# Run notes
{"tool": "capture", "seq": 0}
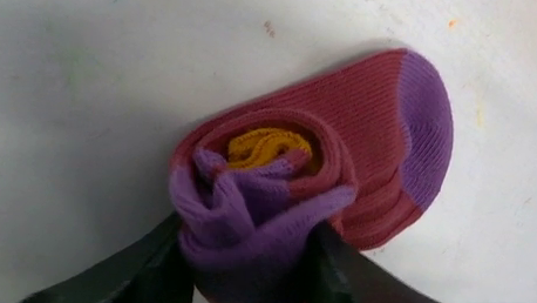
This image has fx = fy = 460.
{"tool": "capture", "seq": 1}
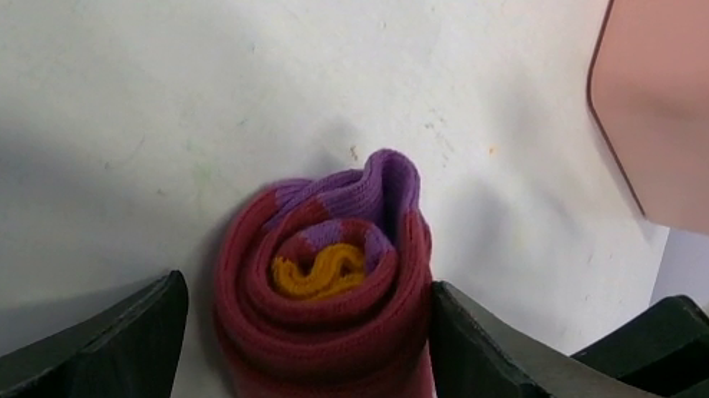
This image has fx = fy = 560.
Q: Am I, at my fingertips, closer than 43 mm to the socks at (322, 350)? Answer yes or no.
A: Yes.
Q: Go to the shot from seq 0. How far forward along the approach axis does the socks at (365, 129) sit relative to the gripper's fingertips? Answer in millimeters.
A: 40 mm more.
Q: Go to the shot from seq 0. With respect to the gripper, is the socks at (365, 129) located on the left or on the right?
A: Right for the socks at (365, 129).
